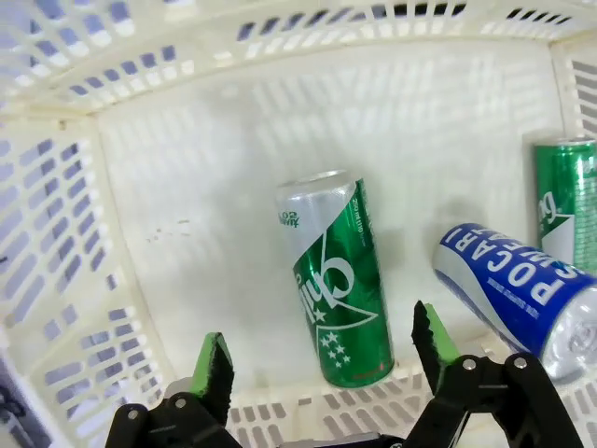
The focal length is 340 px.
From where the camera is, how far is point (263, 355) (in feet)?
0.804

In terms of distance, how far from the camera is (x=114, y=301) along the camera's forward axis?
0.662 feet

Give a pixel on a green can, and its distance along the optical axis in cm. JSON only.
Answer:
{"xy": [336, 281], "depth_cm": 18.0}

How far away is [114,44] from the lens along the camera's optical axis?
0.109 metres

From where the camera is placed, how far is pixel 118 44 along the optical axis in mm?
110

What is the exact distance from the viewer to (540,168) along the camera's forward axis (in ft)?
0.645

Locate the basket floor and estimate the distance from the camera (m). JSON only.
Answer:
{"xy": [206, 187], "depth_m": 0.217}

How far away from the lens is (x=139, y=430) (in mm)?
76

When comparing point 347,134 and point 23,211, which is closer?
point 23,211

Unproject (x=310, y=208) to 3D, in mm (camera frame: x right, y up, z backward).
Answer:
(6, 11, -174)

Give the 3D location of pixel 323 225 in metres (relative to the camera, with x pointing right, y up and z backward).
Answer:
(0.013, 0.003, -0.175)

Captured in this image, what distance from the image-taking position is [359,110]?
206 millimetres

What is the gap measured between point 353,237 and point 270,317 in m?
0.099

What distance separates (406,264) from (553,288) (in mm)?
120

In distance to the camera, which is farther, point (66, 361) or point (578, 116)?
point (578, 116)

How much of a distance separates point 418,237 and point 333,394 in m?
0.133

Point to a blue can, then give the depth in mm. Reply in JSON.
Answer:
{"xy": [513, 294], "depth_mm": 135}

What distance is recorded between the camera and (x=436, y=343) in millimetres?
103

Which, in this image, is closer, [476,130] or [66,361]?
[66,361]

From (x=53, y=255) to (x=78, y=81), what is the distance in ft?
0.304
